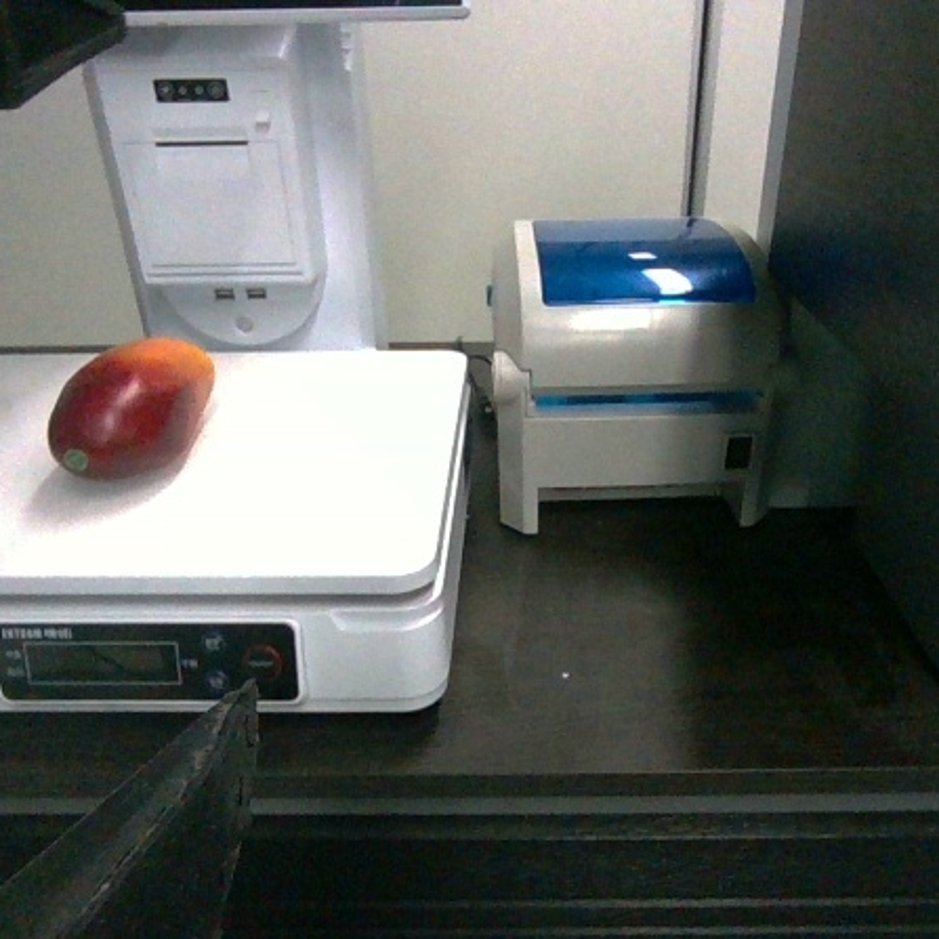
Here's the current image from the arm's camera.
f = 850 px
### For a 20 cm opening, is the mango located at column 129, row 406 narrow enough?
yes

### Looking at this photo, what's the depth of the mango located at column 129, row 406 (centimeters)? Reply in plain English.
The z-distance from the camera to the mango located at column 129, row 406 is 39.7 cm.

